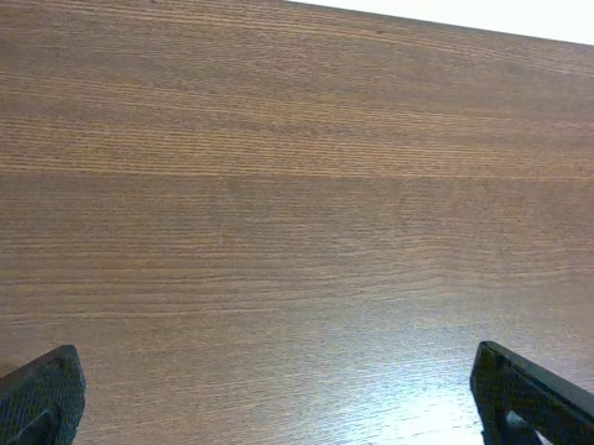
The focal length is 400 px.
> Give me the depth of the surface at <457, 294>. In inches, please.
Looks like 14.4 inches.
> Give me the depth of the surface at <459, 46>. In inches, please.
Looks like 15.2 inches.
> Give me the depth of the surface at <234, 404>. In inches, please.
Looks like 11.7 inches.
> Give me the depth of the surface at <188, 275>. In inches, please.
Looks like 11.6 inches.
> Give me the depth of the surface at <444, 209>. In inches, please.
Looks like 14.5 inches.
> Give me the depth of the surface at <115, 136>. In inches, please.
Looks like 11.2 inches.
